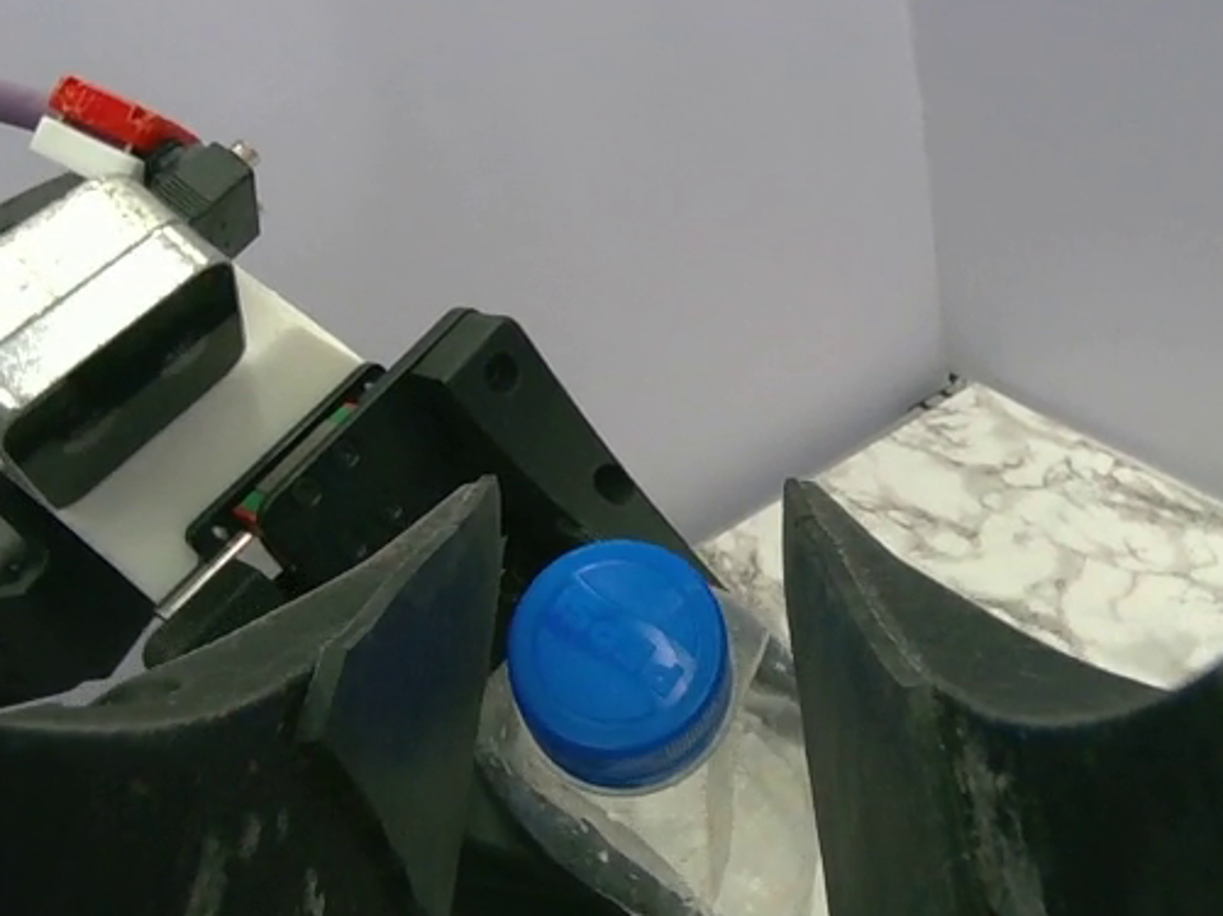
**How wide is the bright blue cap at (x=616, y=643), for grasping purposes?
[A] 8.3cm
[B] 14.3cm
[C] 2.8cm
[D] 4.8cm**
[C] 2.8cm

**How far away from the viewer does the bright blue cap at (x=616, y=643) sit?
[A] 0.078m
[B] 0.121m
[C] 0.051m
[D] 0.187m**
[B] 0.121m

